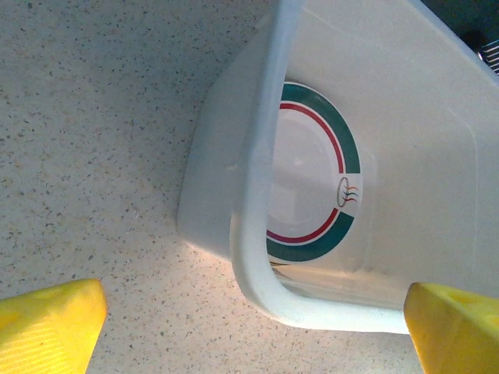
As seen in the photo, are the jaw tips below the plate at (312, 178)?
yes
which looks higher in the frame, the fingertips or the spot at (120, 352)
the fingertips
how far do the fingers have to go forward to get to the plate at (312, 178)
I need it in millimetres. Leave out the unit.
232
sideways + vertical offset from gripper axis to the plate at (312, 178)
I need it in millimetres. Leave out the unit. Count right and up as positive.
(+63, -70)
